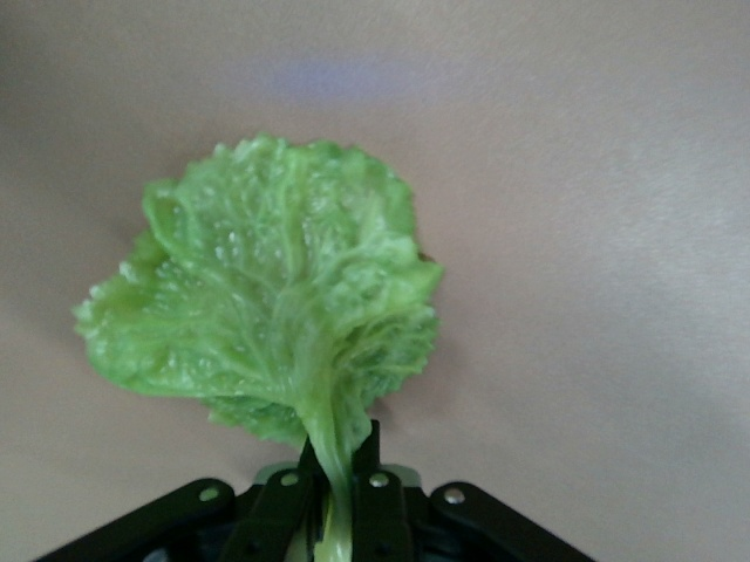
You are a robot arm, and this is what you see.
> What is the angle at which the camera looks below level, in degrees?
69
